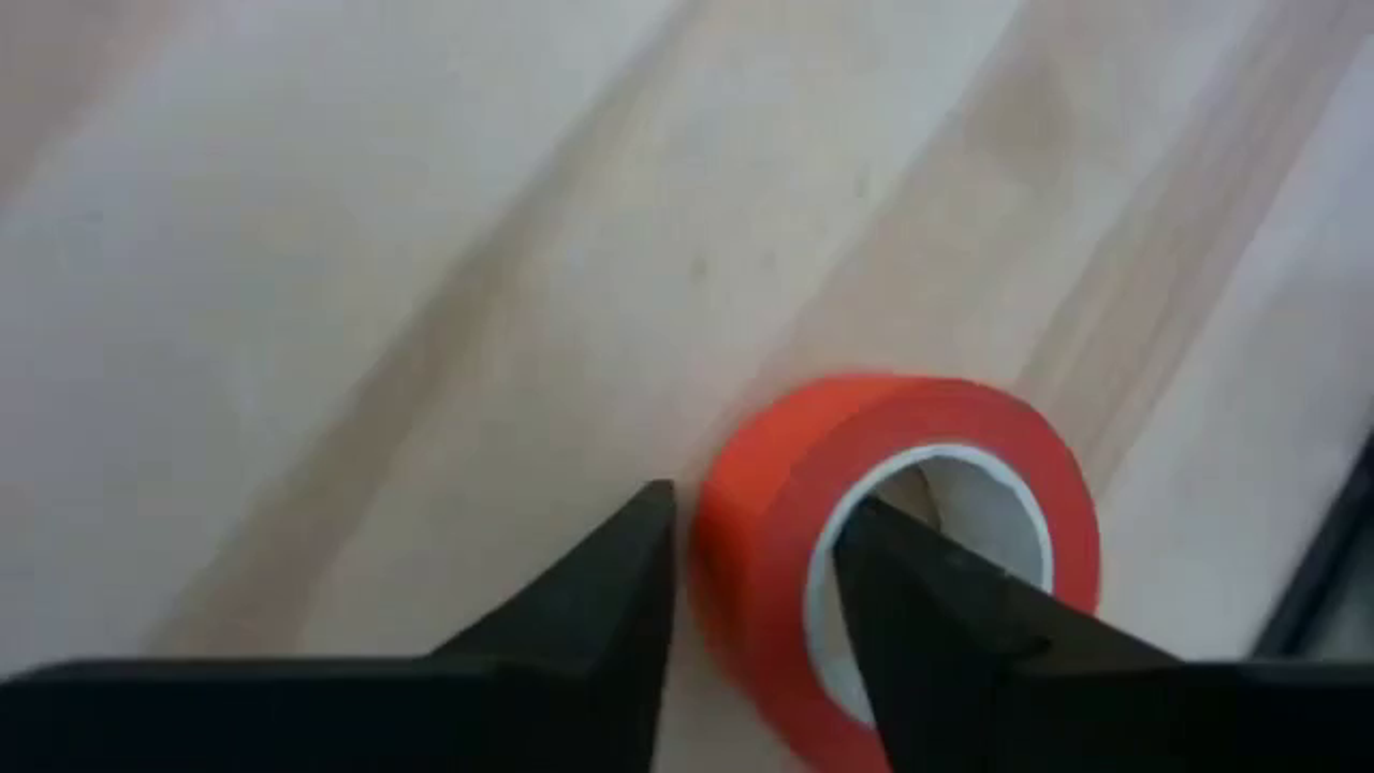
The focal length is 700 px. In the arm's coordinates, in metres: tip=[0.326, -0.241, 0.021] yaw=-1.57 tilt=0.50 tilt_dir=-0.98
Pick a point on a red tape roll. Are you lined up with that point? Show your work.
Red tape roll: at (855, 426)
Where the gripper would land: (756, 515)
Offset right in the image ≈ 0.004 m
Offset up in the image ≈ 0.016 m
Image right, in the arm's axes = (cos(yaw), sin(yaw)) = (cos(-1.57), sin(-1.57)) = (0.001, -1.000)
Image up, in the arm's axes = (-sin(yaw), cos(yaw)) = (1.000, 0.001)
Move = offset right × image right + offset up × image up = 0.004 × (0.001, -1.000) + 0.016 × (1.000, 0.001) = (0.016, -0.004) m
New position = tip + move = (0.326, -0.241) + (0.016, -0.004) = (0.342, -0.245) m
Length of the move = √(0.016² + (-0.004)²) = 0.016 m
Lined up (within 0.02 m)? 0.016 < 0.02, so yes
